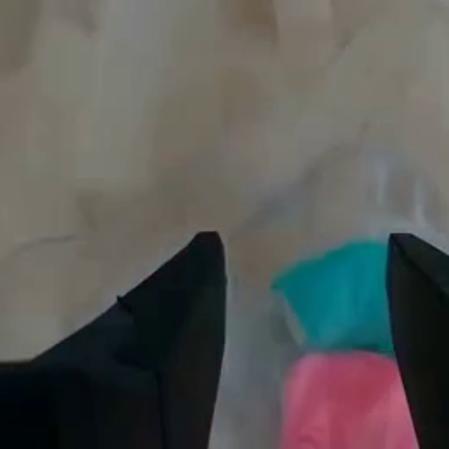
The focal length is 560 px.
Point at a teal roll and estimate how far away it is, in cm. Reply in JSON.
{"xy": [337, 290], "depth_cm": 24.0}
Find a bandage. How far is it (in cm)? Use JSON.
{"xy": [342, 408], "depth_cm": 20.9}
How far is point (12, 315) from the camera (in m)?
0.278
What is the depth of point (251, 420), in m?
0.263
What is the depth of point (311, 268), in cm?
25.3
